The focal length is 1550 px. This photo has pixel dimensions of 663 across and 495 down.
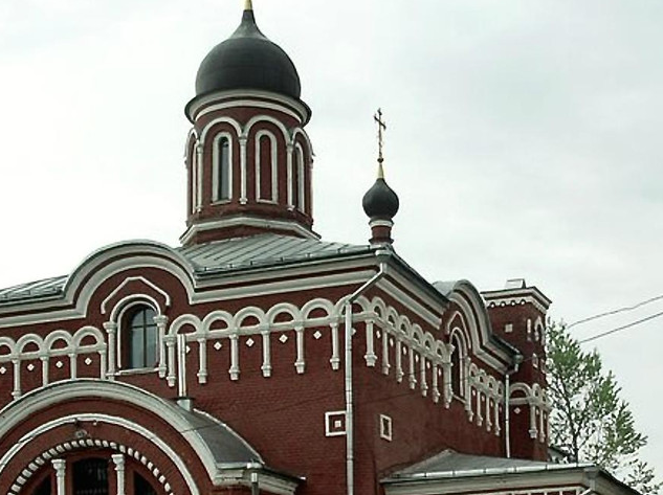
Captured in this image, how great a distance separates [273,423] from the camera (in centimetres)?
2559

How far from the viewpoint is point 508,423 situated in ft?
106

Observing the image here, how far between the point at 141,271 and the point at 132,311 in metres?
0.75

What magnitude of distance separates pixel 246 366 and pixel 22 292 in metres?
4.90

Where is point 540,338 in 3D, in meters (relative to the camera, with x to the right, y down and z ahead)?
(4.50, 1.96, 33.11)

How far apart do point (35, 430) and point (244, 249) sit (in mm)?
5341

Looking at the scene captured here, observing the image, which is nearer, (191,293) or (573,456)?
(191,293)

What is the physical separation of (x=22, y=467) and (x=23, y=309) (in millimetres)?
3480

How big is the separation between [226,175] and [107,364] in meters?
5.27

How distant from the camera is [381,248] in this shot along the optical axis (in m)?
25.2

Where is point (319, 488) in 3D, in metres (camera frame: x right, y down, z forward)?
(-0.19, 3.93, 25.19)

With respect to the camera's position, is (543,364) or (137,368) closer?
(137,368)

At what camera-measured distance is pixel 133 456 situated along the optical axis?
2462 cm

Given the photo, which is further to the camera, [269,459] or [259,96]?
[259,96]

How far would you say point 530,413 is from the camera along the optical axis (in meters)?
32.5

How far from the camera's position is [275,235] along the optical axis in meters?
29.7

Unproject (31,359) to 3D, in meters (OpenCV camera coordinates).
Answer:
(-5.30, 1.99, 27.63)

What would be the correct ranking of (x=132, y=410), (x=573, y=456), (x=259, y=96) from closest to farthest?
(x=132, y=410) < (x=259, y=96) < (x=573, y=456)

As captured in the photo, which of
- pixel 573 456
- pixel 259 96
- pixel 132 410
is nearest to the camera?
pixel 132 410

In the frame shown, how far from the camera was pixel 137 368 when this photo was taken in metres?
27.0

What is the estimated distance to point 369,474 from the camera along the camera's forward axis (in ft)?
82.0

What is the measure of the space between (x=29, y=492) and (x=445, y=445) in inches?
305

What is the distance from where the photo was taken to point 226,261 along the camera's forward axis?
27.4m
